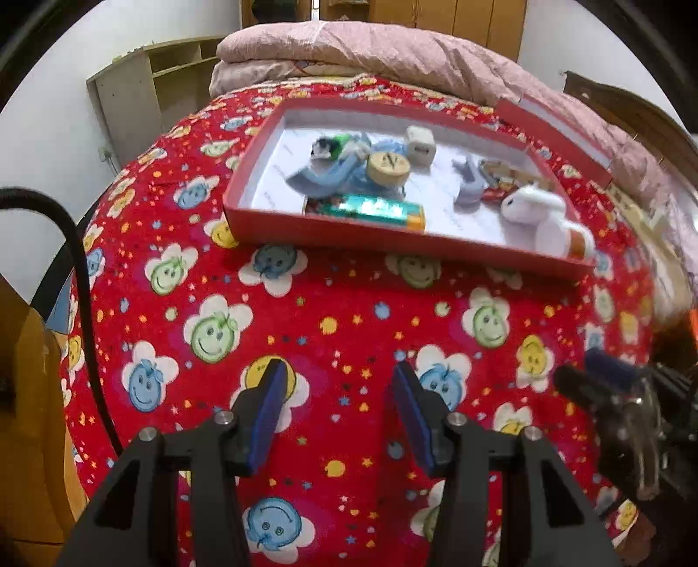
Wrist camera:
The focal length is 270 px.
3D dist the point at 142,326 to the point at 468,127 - 34 centimeters
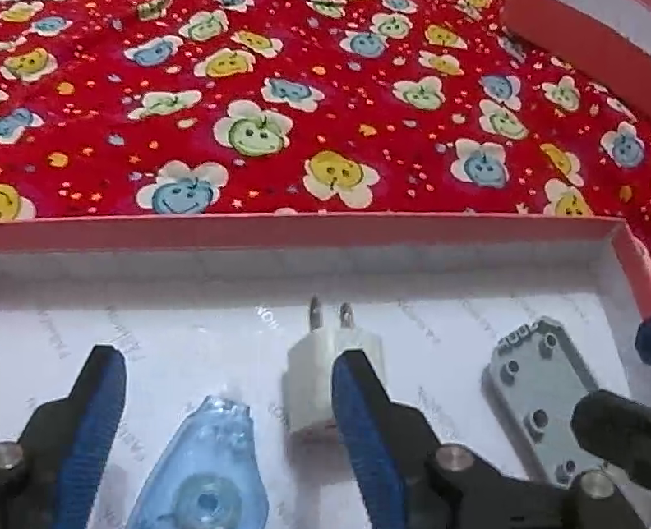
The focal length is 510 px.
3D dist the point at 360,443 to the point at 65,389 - 10 centimeters
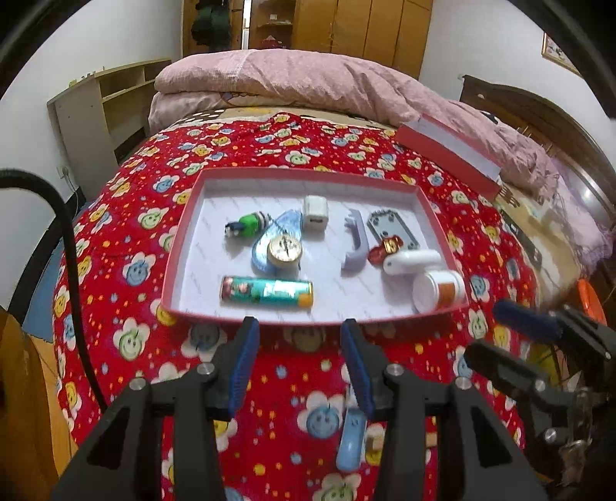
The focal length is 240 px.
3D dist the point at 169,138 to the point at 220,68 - 37 centimeters
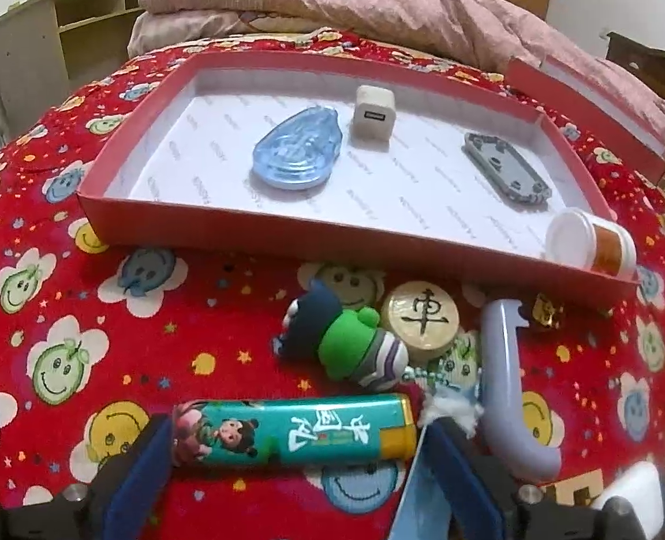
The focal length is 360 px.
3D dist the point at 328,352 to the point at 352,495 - 5 centimeters
